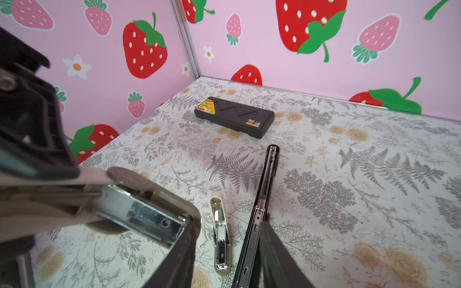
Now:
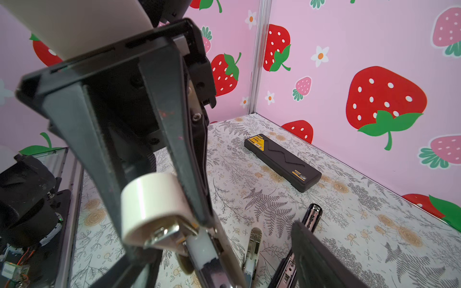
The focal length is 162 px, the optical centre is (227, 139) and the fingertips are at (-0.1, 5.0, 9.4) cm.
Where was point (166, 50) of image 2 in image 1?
out of view
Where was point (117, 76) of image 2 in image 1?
out of view
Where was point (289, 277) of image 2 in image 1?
[258, 225]
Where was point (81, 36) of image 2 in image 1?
out of view
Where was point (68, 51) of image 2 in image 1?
out of view
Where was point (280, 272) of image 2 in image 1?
[250, 224]
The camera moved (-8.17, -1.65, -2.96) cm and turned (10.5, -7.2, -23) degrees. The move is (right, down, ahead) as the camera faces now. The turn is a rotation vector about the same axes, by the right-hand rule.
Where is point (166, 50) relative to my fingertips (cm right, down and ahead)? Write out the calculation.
In image 1: out of view, so can't triangulate
Depth by eye ≈ 8.0 cm
Right of the camera ≈ -3.0 cm
Down from the camera ≈ -4.1 cm
From the fingertips = (right, down, depth) - fingertips = (-3.0, -4.1, 8.0) - (-0.1, 5.0, 9.4) = (-2.9, -9.1, -1.4) cm
Between the fingers? no
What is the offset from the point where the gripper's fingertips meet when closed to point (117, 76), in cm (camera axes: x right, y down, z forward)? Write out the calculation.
In image 1: out of view, so can't triangulate
Depth by eye ≈ 8.3 cm
Right of the camera ≈ -5.7 cm
Down from the camera ≈ -3.0 cm
From the fingertips = (right, down, depth) - fingertips = (-5.7, -3.0, 8.3) - (-0.1, 5.0, 9.4) = (-5.6, -8.0, -1.1) cm
Between the fingers? no
